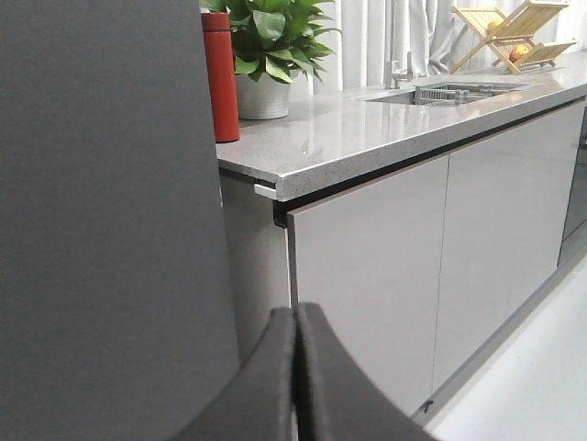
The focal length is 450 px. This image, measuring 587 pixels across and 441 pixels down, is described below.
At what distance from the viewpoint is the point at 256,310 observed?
0.854 meters

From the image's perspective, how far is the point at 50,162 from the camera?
1.460 ft

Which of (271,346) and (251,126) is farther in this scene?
(251,126)

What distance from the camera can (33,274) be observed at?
466 millimetres

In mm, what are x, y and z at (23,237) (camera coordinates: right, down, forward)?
(-271, 26, 449)

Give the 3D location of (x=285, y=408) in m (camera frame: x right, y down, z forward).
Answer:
(-0.002, 0.031, 0.071)

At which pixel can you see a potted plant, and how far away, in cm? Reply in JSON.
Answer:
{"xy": [267, 50], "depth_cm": 103.9}

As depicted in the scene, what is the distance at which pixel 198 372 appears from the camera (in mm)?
658

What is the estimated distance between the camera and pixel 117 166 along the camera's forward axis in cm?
49.7

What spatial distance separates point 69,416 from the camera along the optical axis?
53.4 cm

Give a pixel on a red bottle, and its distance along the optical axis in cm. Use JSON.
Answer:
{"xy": [221, 74], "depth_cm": 86.5}

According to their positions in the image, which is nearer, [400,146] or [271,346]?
[271,346]

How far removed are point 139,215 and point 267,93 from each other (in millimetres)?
672

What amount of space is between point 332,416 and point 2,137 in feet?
1.459

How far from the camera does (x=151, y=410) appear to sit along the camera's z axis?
24.20 inches

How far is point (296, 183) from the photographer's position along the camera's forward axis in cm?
70.6

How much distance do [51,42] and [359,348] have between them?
0.790 m

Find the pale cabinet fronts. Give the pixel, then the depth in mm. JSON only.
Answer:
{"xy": [376, 266], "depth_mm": 933}

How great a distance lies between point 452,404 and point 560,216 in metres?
0.916

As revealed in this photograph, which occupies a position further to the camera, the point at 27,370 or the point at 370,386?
the point at 27,370

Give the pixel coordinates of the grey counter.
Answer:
[385, 129]
